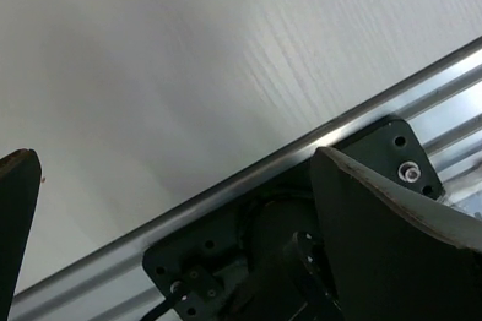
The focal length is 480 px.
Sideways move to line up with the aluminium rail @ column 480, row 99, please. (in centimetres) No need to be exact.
19 centimetres to the right

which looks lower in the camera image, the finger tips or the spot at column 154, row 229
the spot at column 154, row 229

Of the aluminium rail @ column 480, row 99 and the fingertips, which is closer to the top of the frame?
the aluminium rail @ column 480, row 99

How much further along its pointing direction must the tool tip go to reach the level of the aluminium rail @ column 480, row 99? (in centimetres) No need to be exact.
about 11 centimetres

